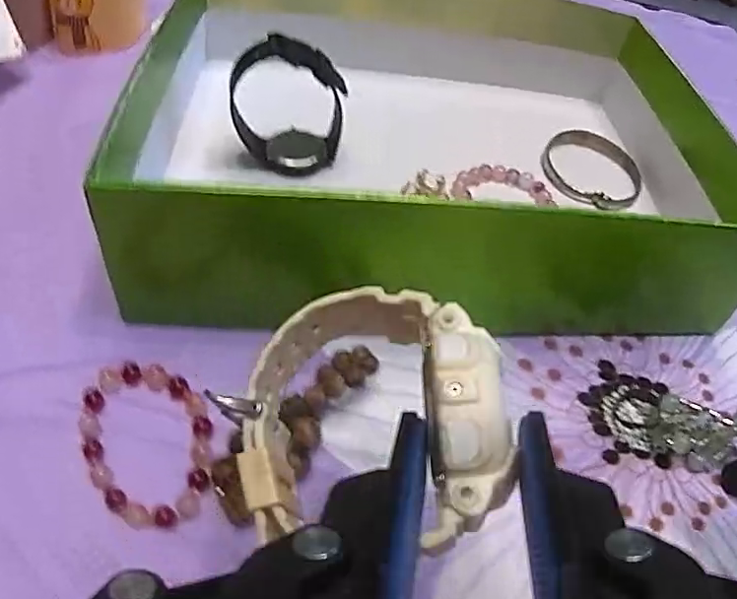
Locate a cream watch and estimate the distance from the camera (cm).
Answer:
(460, 409), 11.5 cm

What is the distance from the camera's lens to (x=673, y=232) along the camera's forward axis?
20.5cm

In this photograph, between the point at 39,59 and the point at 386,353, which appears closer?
the point at 386,353

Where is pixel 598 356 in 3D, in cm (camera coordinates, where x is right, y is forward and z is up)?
(10.0, 25.2, -2.6)

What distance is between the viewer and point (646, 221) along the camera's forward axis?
0.655ft

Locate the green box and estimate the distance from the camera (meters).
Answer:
[431, 266], 0.213 meters

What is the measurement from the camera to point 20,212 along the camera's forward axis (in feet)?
0.86

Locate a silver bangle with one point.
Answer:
(590, 169)

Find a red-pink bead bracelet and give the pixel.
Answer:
(142, 445)

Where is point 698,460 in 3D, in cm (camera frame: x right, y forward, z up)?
(13.3, 21.6, -6.9)

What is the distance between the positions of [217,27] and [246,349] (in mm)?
215

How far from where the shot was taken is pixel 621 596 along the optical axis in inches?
2.73

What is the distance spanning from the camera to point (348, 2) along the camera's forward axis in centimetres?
32.9

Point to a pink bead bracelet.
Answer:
[502,175]

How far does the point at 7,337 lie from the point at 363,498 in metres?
0.19

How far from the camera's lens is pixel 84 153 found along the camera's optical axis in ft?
0.96

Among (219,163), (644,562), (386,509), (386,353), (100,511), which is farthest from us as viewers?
(219,163)

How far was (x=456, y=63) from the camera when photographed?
365mm

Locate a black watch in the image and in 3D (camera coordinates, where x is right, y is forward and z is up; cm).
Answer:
(288,113), at (-4.8, 33.1, 10.4)

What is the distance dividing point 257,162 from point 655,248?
0.642 ft

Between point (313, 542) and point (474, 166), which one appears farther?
point (474, 166)

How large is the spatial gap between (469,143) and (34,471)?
0.28m

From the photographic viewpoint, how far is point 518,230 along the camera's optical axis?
20.0 cm
